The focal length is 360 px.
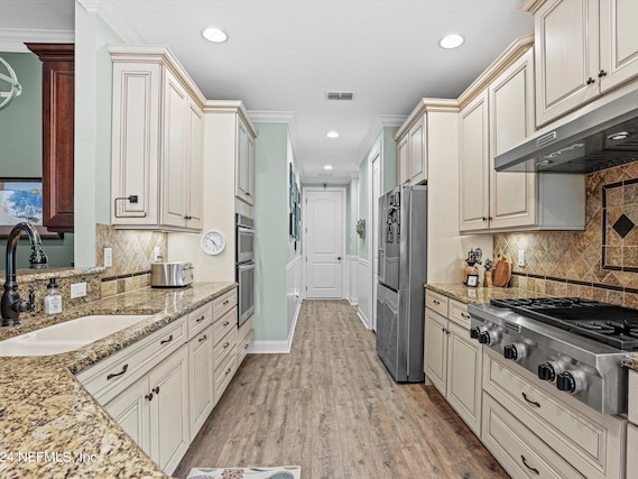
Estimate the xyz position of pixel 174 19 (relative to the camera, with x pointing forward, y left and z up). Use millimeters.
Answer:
(2422, 952, 1451)

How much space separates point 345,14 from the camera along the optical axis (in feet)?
7.53

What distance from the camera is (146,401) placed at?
5.06ft

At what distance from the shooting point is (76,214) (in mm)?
2191

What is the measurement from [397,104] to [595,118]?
267cm

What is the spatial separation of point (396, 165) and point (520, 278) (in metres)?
1.98

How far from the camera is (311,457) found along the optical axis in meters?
2.07

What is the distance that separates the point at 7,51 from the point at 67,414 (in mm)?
3105

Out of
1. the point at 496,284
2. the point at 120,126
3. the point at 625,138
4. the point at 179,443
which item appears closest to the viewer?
the point at 625,138

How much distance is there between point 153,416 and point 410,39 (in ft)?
9.11

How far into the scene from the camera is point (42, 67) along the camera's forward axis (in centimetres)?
243

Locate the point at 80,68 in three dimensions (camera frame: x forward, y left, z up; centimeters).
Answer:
(219, 141, 101)

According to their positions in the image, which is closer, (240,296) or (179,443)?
(179,443)

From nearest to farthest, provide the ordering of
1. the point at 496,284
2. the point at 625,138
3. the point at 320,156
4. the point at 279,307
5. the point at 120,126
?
the point at 625,138 < the point at 120,126 < the point at 496,284 < the point at 279,307 < the point at 320,156

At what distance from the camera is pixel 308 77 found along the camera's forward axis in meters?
3.18

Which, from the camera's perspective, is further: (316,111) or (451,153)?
(316,111)

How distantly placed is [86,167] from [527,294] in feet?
9.56

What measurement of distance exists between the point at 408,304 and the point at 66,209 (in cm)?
254

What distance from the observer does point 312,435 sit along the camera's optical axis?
7.55ft

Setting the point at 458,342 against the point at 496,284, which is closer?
the point at 458,342

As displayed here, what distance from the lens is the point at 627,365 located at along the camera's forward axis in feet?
3.67

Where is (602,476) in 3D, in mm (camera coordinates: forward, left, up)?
(1188, -961, -801)

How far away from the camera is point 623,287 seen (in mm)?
1785
